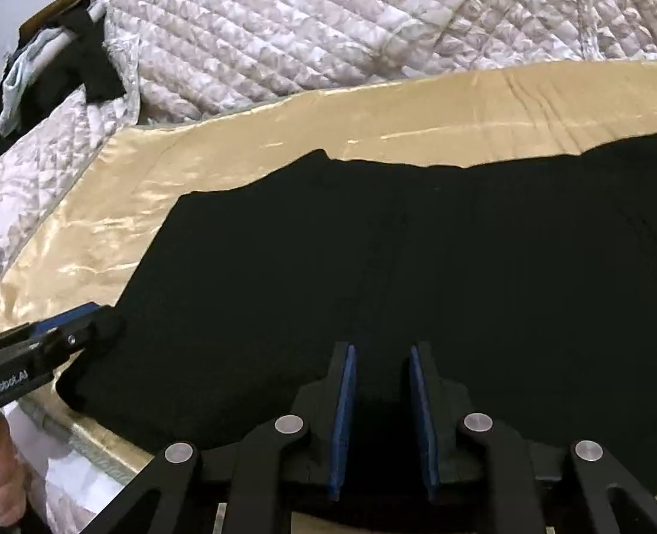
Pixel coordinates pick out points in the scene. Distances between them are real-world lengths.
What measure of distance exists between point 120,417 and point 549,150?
31.5cm

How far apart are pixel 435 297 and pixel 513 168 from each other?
10.3 centimetres

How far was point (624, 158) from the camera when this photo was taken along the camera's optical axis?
0.15 meters

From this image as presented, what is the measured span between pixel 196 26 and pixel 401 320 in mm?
607

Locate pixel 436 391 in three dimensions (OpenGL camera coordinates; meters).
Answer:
(0.028, -0.033, -0.089)

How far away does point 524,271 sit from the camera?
0.14m

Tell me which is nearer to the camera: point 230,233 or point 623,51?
point 230,233

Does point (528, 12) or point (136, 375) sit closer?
point (136, 375)

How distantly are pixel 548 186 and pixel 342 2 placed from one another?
42.6cm

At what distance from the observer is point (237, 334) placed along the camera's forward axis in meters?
0.17

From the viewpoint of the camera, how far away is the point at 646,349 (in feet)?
0.29

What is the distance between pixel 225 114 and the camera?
53.1 centimetres

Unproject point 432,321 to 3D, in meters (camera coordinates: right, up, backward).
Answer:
(0.041, -0.022, -0.141)

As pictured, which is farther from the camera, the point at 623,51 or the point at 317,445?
the point at 623,51

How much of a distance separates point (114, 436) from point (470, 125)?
331mm

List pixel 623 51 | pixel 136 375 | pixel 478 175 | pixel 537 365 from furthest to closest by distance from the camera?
1. pixel 623 51
2. pixel 478 175
3. pixel 136 375
4. pixel 537 365

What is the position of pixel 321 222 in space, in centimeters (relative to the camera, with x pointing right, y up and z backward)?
(-0.4, 2.6, -21.0)

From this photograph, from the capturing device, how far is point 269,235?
0.716 feet

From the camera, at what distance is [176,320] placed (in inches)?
7.60

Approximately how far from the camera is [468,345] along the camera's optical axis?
0.415 feet

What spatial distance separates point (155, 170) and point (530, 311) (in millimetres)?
480

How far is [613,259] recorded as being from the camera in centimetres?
11.9

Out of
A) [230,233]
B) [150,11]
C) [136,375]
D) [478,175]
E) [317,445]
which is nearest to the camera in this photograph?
[317,445]
